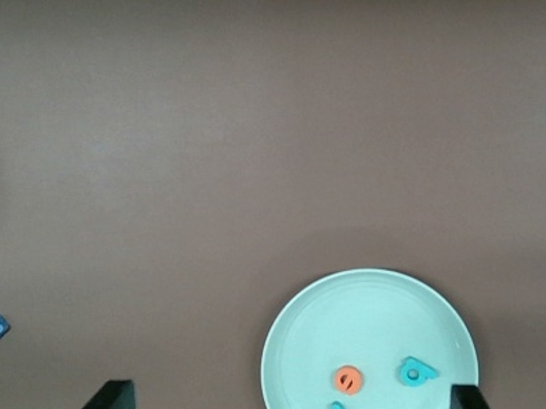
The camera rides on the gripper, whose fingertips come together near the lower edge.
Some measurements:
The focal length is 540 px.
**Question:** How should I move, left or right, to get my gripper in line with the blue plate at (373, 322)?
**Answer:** right

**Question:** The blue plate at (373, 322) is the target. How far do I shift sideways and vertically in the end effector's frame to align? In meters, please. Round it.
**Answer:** 0.05 right / 0.09 down

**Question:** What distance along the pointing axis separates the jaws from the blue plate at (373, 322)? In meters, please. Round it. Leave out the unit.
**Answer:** 0.33

